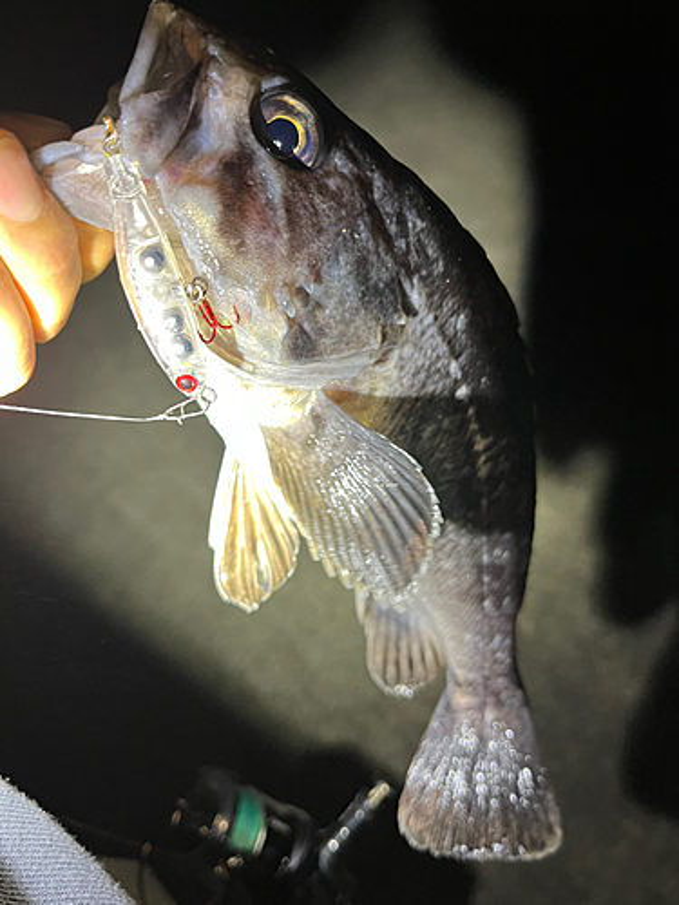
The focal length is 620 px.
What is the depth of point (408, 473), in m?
0.147
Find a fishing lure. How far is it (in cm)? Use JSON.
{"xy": [158, 274], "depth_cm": 12.1}
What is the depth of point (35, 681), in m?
0.179
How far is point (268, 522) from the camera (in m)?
0.174
